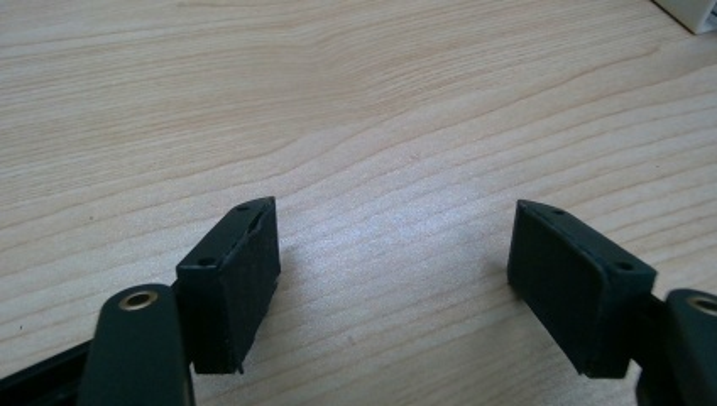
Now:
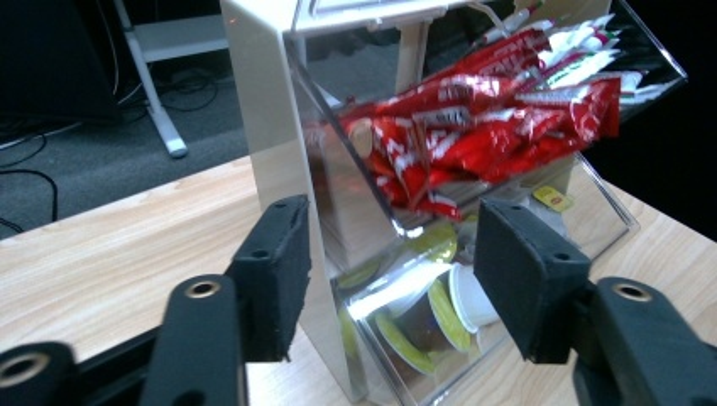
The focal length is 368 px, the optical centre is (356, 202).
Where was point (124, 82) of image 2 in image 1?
out of view
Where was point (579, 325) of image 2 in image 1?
on the gripper
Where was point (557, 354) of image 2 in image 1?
on the gripper
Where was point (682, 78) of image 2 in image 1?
out of view
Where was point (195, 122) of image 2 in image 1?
out of view
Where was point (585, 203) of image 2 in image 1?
out of view
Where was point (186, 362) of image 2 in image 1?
on the gripper
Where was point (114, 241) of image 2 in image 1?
out of view
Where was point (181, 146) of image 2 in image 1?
out of view
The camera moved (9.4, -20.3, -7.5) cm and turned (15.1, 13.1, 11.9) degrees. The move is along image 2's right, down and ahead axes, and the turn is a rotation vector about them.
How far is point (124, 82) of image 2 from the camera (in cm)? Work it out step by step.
Same point in image 1: out of view, so can't triangulate
Depth ≈ 168.8 cm
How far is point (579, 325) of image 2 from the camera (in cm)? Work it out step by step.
Same point in image 1: it moves with the camera, so can't triangulate
Depth ≈ 6.8 cm
